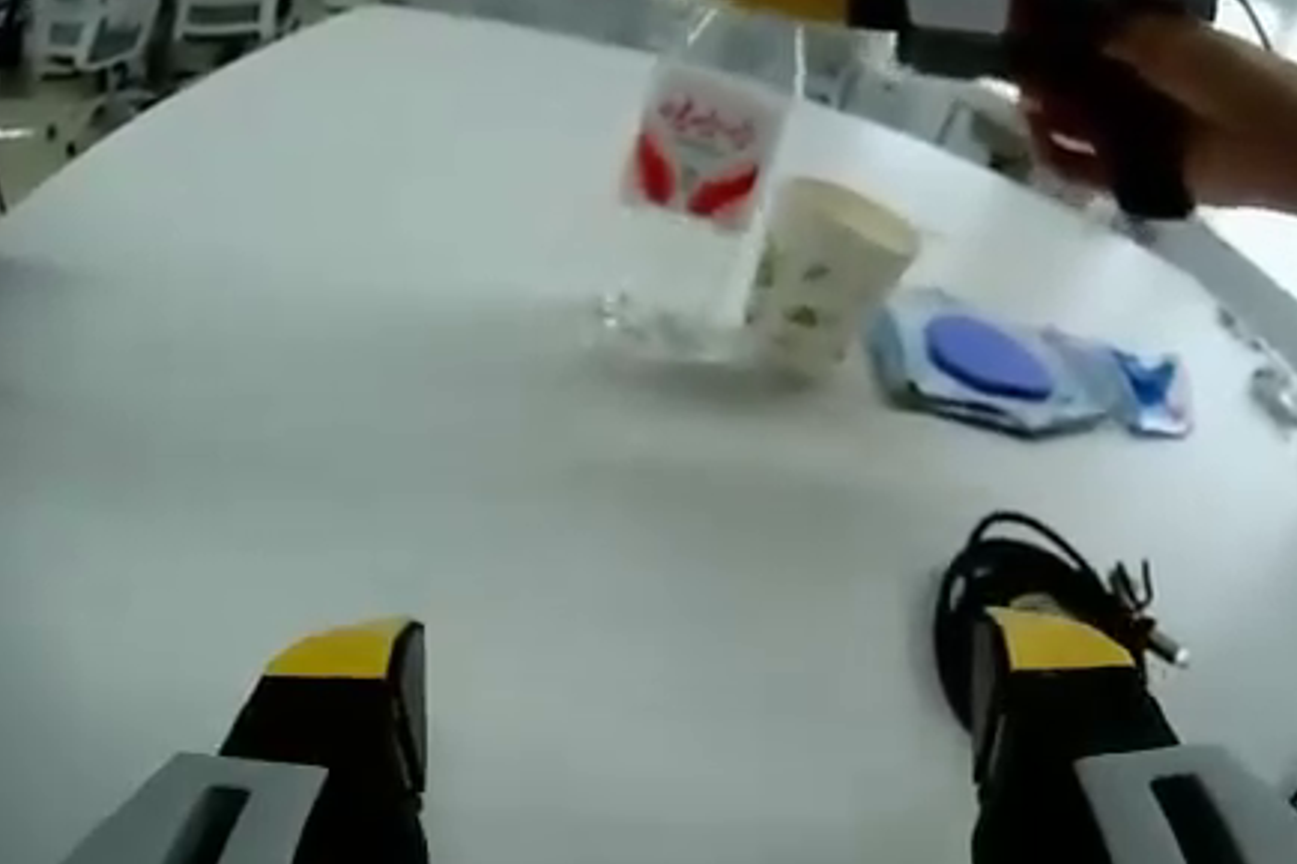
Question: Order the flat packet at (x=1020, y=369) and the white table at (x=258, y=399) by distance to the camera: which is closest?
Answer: Should be the white table.

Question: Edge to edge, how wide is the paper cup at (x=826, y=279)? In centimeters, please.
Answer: Approximately 5.4cm.

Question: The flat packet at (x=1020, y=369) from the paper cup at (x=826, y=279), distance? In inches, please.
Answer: ~7.9in

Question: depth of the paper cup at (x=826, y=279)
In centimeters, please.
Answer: The camera is 26.1cm from the paper cup at (x=826, y=279).

